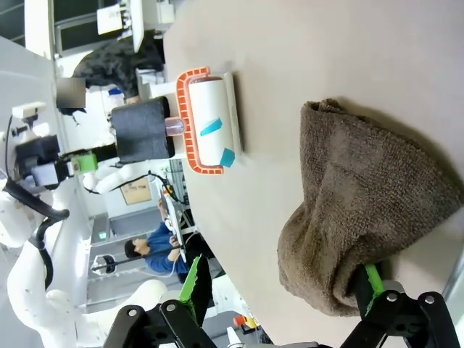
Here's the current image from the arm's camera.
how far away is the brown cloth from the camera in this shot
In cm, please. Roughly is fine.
Approximately 12 cm
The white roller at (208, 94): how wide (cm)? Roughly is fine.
Approximately 4 cm
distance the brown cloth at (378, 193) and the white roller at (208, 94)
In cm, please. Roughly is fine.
Approximately 22 cm
